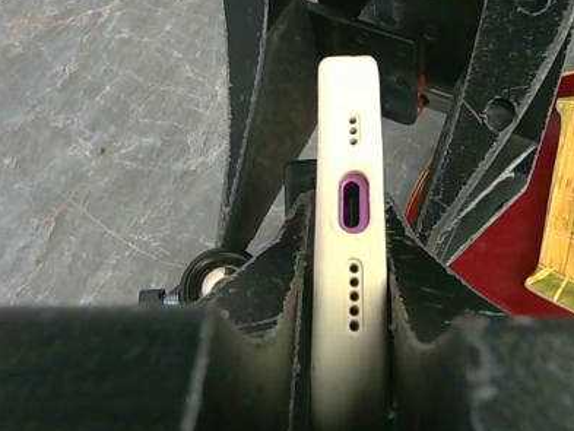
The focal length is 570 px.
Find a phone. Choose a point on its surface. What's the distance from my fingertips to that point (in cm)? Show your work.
Where the fingertips would meet: pixel (349, 206), depth ≈ 14.9 cm
Phone: pixel (349, 260), depth ≈ 9.1 cm
Forward = object depth − fingertip depth = 9.1 − 14.9 = -5.8 cm
Right of the fingertips ≈ 0.1 cm
Down from the fingertips ≈ 0.1 cm
Distance = √(forward² + right² + down²) = √((-5.8)² + 0.1² + 0.1²) = 5.8 cm
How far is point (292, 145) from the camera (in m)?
0.211
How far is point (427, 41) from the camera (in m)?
0.185
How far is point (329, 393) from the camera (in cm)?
8.5
